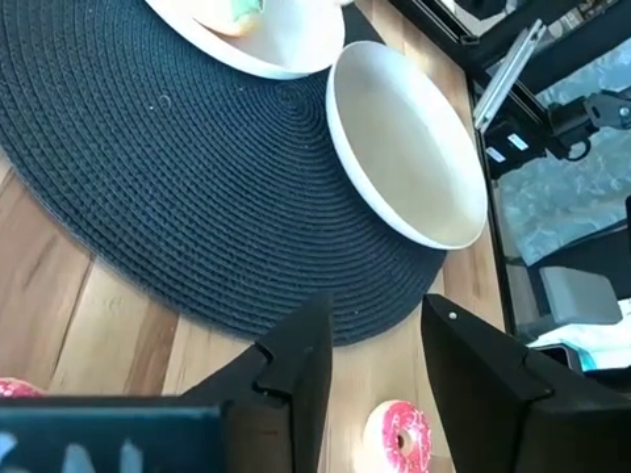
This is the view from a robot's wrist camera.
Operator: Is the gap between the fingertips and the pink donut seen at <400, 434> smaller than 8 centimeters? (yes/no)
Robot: no
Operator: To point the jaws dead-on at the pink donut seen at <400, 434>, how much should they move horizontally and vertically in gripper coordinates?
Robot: 2.2 centimeters to the right / 14.7 centimeters down
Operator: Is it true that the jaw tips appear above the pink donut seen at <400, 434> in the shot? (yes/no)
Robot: yes
